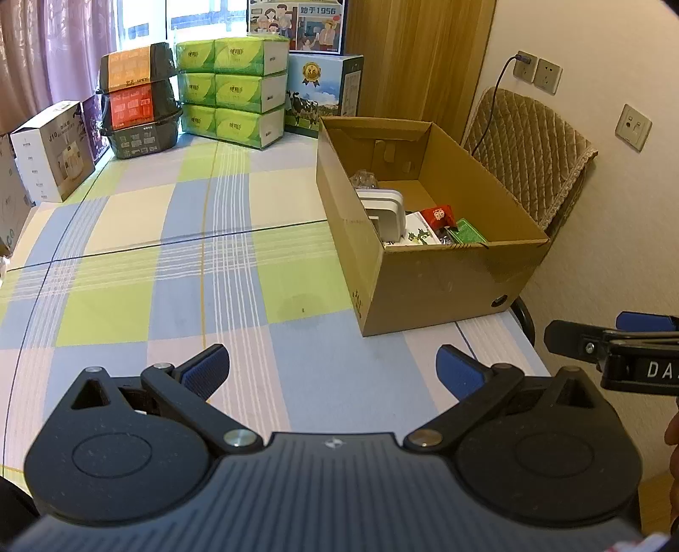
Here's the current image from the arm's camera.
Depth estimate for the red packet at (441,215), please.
40.8 cm
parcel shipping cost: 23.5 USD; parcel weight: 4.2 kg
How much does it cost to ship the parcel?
23.5 USD
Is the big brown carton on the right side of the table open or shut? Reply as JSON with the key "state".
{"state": "open"}
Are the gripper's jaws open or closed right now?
They are open.
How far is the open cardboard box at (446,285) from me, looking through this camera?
30.9 cm
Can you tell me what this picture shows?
A black gripper reaches over a table with a pastel checked cloth, which holds a brown carton of assorted items and stacks of packages near a window.
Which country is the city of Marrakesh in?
Marrakesh is in Morocco.
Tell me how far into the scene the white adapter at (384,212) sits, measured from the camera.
34.2 cm
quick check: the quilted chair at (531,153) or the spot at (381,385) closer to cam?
the spot at (381,385)
